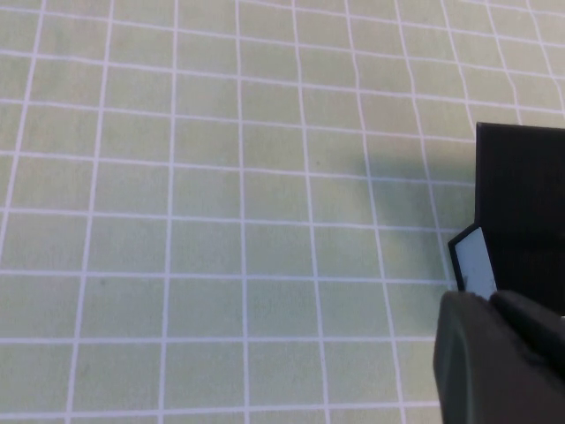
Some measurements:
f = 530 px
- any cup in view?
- No, no cup.
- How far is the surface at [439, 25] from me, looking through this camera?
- 0.470m
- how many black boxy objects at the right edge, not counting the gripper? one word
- One
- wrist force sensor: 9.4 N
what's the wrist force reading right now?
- The wrist force sensor reads 9.4 N.
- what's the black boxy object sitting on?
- It's sitting on a pale tiled surface.
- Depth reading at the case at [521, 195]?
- 0.335m
